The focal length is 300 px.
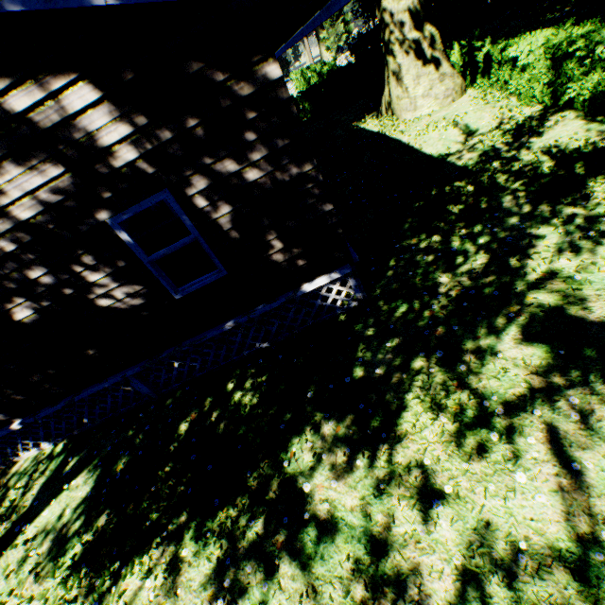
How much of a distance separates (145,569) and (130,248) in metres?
4.56

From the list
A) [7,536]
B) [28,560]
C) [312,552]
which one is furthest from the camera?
[7,536]

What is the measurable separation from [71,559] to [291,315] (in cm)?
518

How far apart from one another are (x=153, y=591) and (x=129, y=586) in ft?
1.55

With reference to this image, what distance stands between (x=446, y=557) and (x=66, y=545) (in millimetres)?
5794

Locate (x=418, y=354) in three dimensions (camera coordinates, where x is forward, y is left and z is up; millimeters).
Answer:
(4824, -1847, -837)

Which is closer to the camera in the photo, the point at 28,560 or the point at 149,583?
the point at 149,583

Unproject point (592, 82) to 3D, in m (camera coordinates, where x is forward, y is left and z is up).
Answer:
(7.24, -6.94, 5.26)

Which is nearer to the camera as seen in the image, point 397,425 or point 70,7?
point 70,7

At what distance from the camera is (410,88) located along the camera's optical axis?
38.5 feet

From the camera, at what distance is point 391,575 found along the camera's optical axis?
3.10 metres

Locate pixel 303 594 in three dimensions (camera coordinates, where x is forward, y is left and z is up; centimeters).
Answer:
(327, -2, -316)

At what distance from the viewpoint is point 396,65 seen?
37.7 ft

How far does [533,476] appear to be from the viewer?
3199mm

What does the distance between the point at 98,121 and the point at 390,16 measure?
11888 mm

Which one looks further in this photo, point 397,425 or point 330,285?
point 330,285

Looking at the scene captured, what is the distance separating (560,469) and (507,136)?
9.32 metres

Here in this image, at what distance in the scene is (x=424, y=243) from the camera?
6820 millimetres

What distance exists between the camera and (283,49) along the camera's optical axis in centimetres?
855

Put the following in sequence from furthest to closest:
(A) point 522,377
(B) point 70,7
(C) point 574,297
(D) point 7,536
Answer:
(D) point 7,536, (C) point 574,297, (A) point 522,377, (B) point 70,7

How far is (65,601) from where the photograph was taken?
4.24m

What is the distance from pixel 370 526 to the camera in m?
3.47

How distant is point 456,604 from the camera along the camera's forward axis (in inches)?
109
